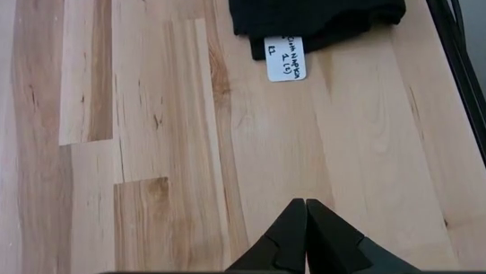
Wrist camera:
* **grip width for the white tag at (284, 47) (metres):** 0.035
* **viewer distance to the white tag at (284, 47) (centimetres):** 26.8
